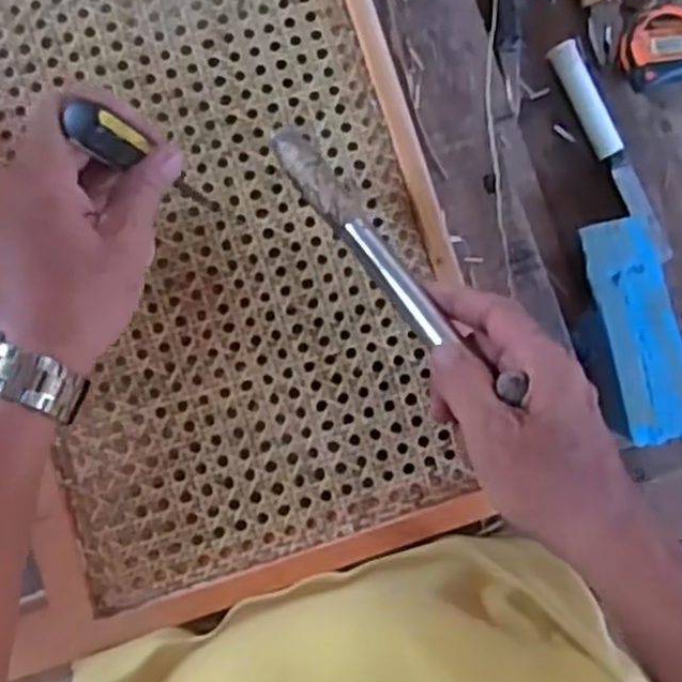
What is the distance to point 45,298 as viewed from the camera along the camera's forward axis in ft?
1.245

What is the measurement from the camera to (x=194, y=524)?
1.764 feet

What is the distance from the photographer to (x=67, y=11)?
55.4 cm

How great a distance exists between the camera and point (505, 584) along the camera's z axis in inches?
17.43

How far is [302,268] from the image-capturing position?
55.7cm

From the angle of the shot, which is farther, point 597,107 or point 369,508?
point 597,107

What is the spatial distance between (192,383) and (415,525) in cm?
17.2

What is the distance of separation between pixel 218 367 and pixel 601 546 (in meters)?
0.268

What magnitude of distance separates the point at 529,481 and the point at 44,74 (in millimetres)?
402

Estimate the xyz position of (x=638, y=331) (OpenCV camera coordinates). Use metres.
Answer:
(0.219, -0.007, 0.620)

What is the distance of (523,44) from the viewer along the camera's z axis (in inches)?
26.37

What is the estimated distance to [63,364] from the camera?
1.251ft

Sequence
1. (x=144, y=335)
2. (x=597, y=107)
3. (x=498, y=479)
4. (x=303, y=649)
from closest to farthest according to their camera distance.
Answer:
(x=303, y=649), (x=498, y=479), (x=144, y=335), (x=597, y=107)

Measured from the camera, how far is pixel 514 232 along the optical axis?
1.922 feet

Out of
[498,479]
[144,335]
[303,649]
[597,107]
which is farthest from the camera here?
[597,107]

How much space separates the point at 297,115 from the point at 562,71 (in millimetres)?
236

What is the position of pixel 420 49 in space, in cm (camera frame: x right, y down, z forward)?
(5.6, -20.7, 59.4)

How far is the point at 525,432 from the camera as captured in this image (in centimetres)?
37.9

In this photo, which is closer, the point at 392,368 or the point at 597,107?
the point at 392,368

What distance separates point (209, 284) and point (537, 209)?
0.865 ft

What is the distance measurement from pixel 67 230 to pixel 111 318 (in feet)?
0.149

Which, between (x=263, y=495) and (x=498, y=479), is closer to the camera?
(x=498, y=479)

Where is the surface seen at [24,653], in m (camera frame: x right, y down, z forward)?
(-0.191, 0.188, 0.515)
